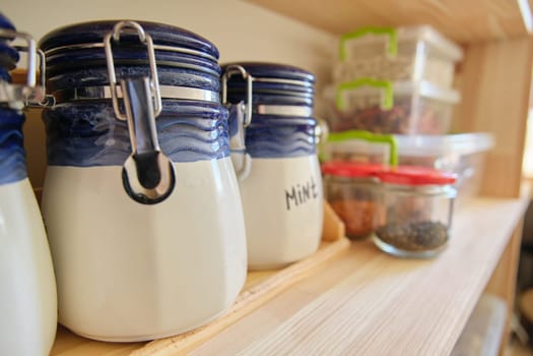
Figure out the length of the red plastic lid near (416, 176). I need it in millimetres.
Answer:
71 mm
How far does the blue glazed jar lid near (107, 26) lie from the point of view of this shot? I need it in millimetres.
Answer:
217 mm
how big is the blue glazed jar lid near (107, 26) lengthwise
I need it in millimetres.
Answer:
87 mm
What's the real length of the wire bail clasp near (140, 123), longest dimension? I need it in millimetres.
Answer:
88 mm
Figure out the length of the ceramic storage canister near (140, 180). I need it in millimetres.
Answer:
165 mm
Looking at the picture, what's the actual width of the ceramic storage canister near (140, 180)? I need it in millimetres.
Answer:
101 mm
